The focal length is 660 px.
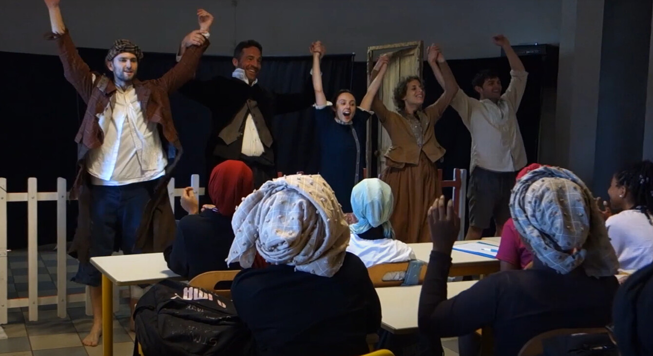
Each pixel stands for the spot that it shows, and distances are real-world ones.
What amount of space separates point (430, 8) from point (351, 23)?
33.0 inches

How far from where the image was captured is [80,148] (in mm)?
3578

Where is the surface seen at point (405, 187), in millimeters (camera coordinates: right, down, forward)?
(532, 67, 4453)

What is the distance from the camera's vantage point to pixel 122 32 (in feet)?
21.2

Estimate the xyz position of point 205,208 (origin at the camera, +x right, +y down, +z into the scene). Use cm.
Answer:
(-46, 12, 255)

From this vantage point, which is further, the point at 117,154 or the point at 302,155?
the point at 302,155

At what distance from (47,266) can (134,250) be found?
235 centimetres

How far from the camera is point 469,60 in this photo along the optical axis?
602cm

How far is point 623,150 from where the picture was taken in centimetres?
552

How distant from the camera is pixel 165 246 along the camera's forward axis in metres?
3.69

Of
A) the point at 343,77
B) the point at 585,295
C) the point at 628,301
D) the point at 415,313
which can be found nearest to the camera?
the point at 628,301

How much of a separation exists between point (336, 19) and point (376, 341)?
18.2ft

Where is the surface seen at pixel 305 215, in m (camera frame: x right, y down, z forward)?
(-0.05, 0.09, 1.66)

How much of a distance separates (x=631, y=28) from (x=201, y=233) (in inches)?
173

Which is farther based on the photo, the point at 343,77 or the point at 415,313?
the point at 343,77

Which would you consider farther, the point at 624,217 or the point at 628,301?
the point at 624,217

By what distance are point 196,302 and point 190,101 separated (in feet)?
14.1

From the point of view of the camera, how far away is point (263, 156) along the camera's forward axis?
402cm

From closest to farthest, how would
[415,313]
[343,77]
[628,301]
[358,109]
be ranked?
[628,301] < [415,313] < [358,109] < [343,77]

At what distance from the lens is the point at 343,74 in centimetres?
571

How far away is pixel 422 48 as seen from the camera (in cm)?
481

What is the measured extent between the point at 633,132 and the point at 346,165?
270 centimetres

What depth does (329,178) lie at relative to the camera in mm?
4402
